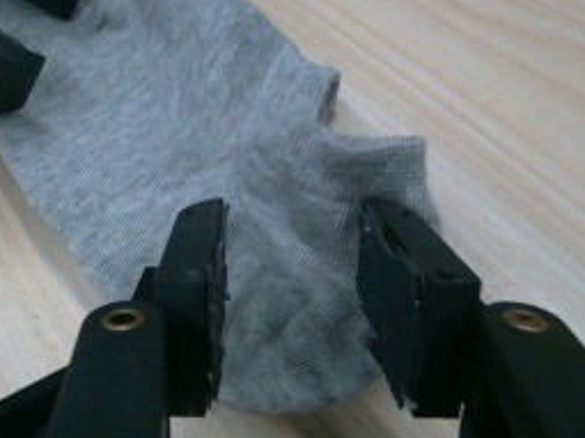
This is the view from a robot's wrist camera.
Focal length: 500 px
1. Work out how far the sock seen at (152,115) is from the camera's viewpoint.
approx. 140 millimeters
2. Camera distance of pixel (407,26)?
approx. 160 millimeters
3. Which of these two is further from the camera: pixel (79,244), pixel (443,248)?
pixel (79,244)
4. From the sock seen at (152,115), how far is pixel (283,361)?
approx. 81 millimeters
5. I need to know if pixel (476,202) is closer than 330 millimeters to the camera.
yes
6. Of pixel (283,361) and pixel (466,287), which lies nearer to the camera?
pixel (466,287)
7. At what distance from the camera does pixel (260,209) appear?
approx. 111 millimeters
